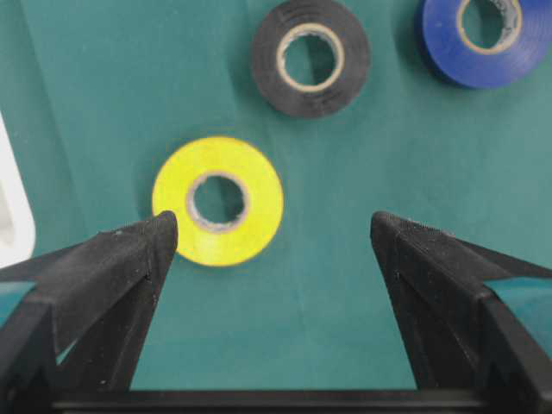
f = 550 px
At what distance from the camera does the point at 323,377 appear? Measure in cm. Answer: Approximately 35.2 cm.
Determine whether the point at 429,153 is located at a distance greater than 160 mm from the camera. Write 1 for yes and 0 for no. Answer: 1
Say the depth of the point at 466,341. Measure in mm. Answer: Depth: 105 mm.
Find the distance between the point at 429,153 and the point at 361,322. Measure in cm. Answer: About 11.3 cm, straight-line.
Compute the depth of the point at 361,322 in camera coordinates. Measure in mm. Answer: It's about 348 mm away.
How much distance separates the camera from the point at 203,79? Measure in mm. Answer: Around 324 mm.
